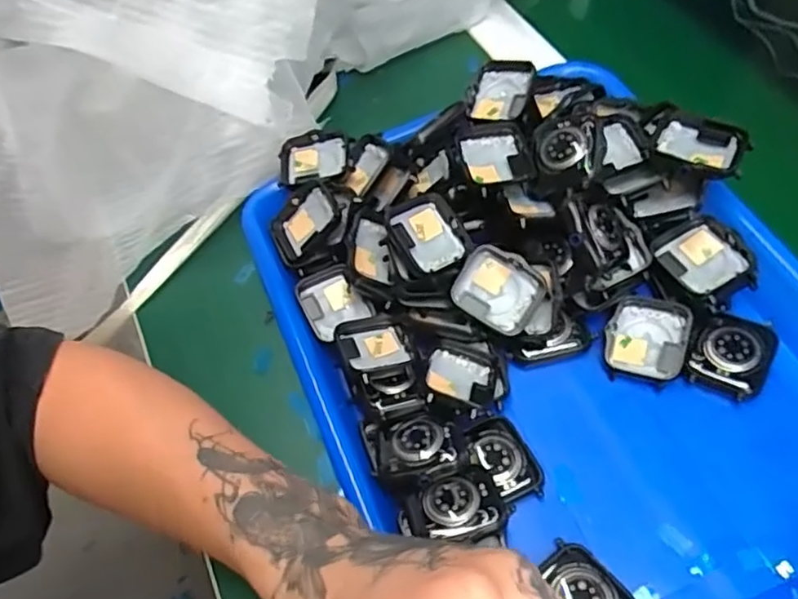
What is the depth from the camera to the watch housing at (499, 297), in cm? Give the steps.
Edge pixels: (462, 268), (536, 311)
Actual span across the line of sight ≈ 4.5 cm
Apparent span = sqrt((536 - 462)^2 + (311 - 268)^2) = 86 px
Focal length ≈ 630 px
Distance from the camera = focal length * actual span / apparent span = 630 * 4.5 / 86 = 33.0 cm
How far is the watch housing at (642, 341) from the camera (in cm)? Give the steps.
Edge pixels: (604, 329), (688, 348)
Actual span across the line of sight ≈ 4.4 cm
Apparent span = sqrt((688 - 604)^2 + (348 - 329)^2) = 86 px
Distance from the camera = focal length * actual span / apparent span = 630 * 4.4 / 86 = 32.2 cm
